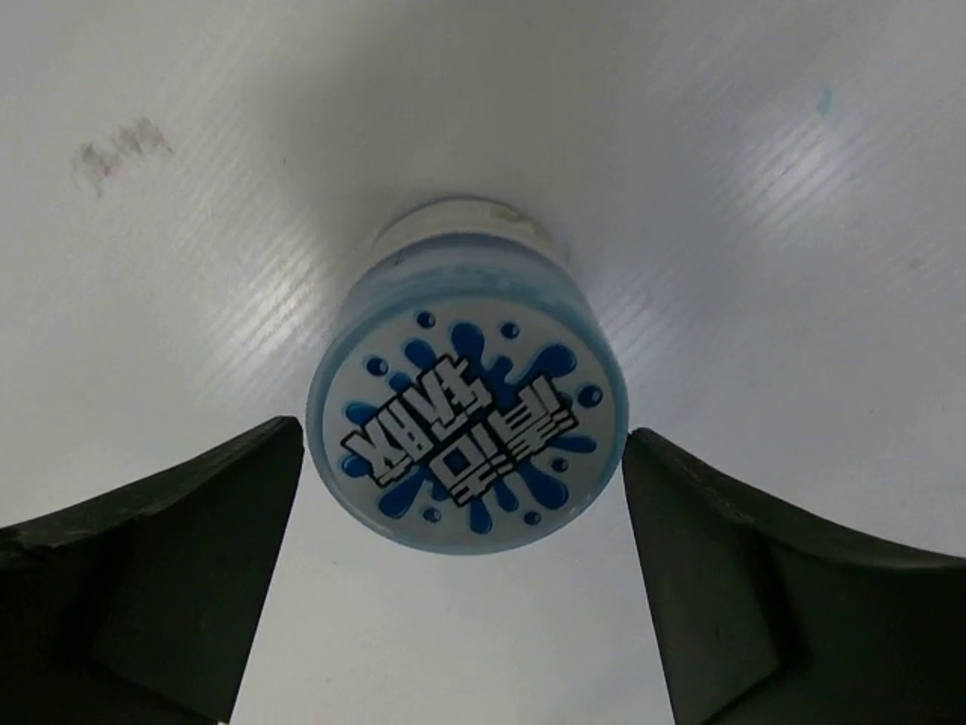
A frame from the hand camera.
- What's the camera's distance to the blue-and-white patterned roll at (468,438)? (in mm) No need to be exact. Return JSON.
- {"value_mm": 118}
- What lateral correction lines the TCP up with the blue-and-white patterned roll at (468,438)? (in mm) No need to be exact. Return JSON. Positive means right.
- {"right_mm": 3}
